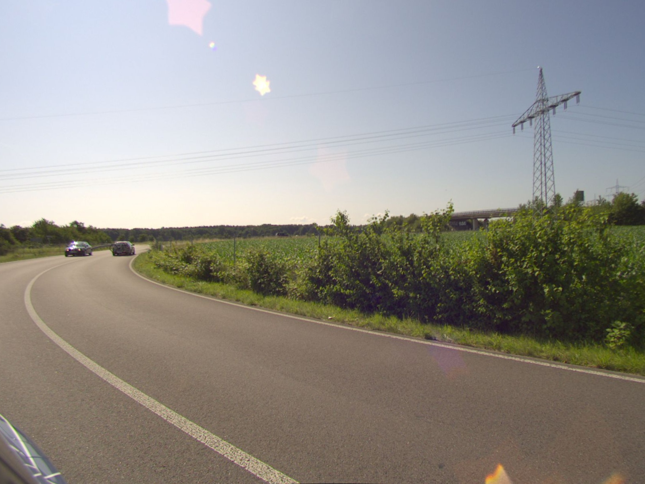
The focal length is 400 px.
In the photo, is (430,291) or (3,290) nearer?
(430,291)

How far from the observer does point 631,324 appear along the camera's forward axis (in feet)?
18.4

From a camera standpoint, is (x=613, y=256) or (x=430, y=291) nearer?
(x=613, y=256)

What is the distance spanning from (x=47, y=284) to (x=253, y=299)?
9841mm

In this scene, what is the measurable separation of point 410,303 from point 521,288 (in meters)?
2.37

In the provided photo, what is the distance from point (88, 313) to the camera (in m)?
9.49

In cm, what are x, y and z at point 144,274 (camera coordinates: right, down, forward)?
(-914, 161, 2115)

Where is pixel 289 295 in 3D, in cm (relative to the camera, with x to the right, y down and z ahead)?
(-99, 156, 1210)

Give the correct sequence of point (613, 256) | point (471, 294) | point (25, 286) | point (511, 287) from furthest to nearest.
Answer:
point (25, 286), point (471, 294), point (511, 287), point (613, 256)

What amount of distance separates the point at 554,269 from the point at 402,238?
3.08 metres

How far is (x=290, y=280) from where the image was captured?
492 inches

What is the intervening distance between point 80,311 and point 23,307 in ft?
6.11

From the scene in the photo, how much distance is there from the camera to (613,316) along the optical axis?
6.20 metres

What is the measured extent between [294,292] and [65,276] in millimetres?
14253

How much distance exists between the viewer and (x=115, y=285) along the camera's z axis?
52.4 ft

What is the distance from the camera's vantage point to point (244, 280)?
13.9 metres

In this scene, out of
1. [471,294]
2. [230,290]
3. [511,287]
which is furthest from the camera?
[230,290]

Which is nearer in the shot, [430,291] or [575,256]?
[575,256]

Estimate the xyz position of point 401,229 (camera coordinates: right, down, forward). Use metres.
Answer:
(1.78, -0.27, 9.02)

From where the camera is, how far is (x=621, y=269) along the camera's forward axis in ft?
20.9

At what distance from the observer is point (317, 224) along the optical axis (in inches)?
405

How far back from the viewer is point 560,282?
6.86 m

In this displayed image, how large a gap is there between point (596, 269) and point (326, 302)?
611cm
